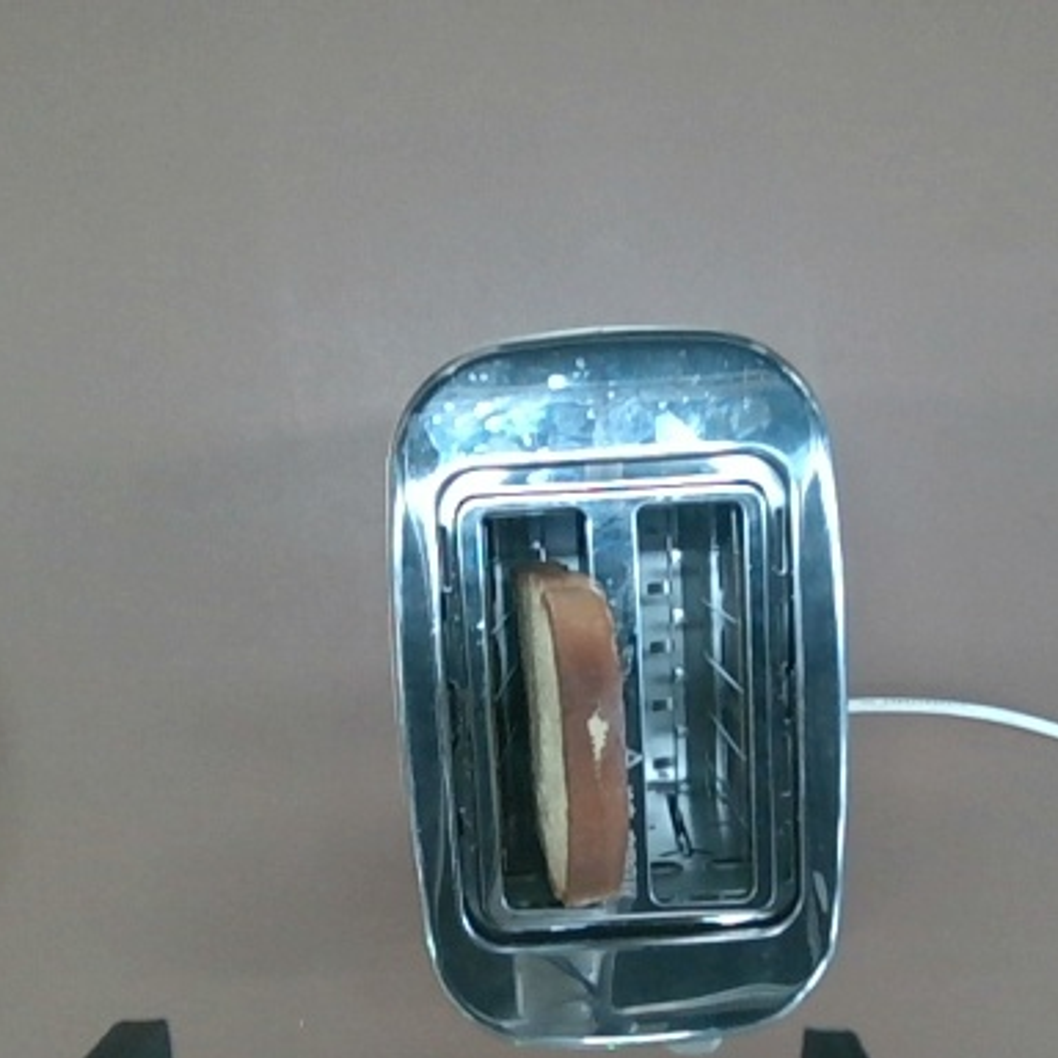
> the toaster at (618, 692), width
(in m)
roughly 0.153m
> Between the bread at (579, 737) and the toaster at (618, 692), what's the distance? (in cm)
The distance is about 1.7cm.
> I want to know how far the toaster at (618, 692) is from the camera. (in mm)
Maybe 313mm.
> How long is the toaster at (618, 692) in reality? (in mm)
Approximately 245mm.
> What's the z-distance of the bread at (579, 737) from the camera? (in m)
It's roughly 0.310m from the lens.
